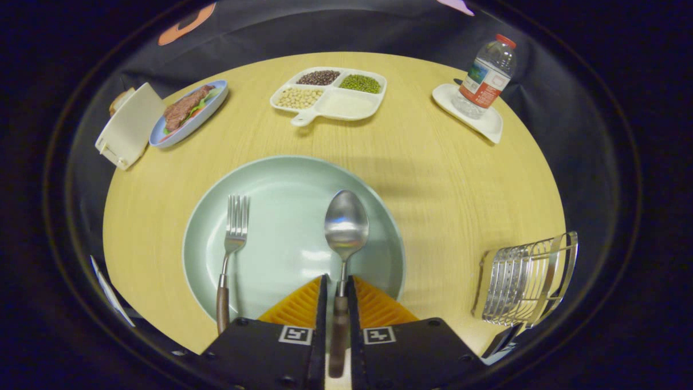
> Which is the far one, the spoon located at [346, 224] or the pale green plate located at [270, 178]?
pale green plate
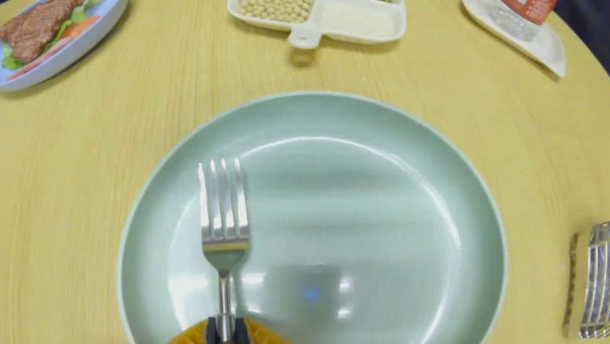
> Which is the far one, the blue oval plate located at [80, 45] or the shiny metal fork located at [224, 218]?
blue oval plate
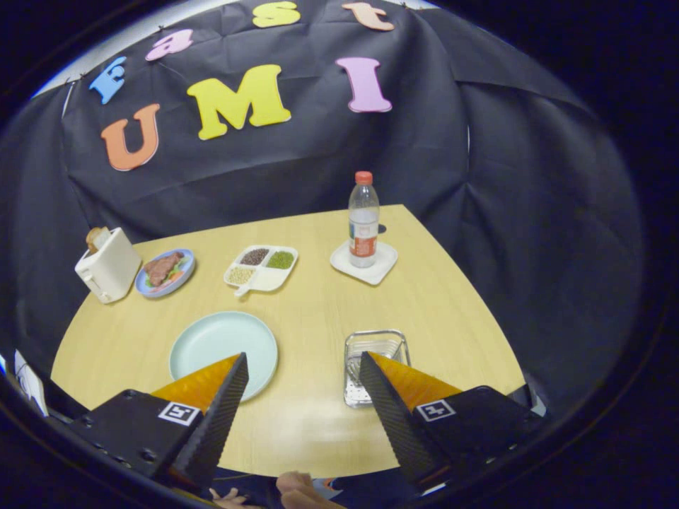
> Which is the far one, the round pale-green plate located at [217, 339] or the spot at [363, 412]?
round pale-green plate located at [217, 339]
